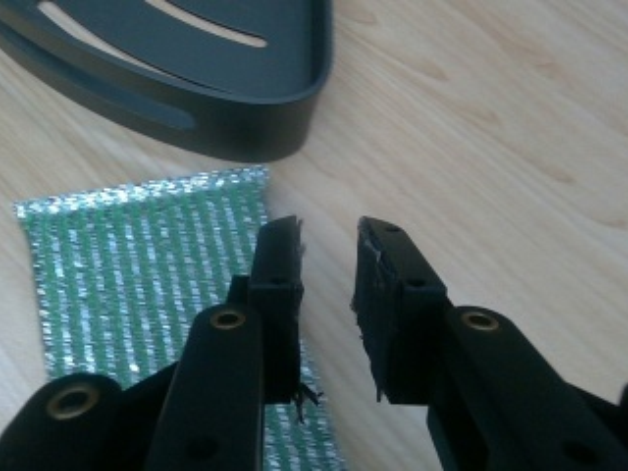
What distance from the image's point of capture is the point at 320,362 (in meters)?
0.163

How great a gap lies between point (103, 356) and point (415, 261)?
10.8 centimetres

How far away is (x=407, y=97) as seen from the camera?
0.735 feet

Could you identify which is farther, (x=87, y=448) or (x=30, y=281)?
(x=30, y=281)

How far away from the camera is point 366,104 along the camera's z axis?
0.216 metres

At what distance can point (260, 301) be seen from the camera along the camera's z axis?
76 mm

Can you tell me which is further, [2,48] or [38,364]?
[2,48]

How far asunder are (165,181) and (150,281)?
0.132 feet

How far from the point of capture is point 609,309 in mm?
203

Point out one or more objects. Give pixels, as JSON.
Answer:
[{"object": "glittering green woven mesh rectangle", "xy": [136, 260]}]

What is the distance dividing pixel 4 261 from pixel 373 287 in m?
0.139

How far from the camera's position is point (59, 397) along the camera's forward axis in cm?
5.6

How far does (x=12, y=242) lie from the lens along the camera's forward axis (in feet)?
0.500

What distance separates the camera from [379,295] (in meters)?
0.087

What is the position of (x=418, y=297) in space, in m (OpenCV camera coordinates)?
(0.018, 0.011, 0.076)

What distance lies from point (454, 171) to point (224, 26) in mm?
136

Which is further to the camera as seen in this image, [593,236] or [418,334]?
[593,236]

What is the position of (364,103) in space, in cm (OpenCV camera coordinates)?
(2.5, -6.7, 21.6)
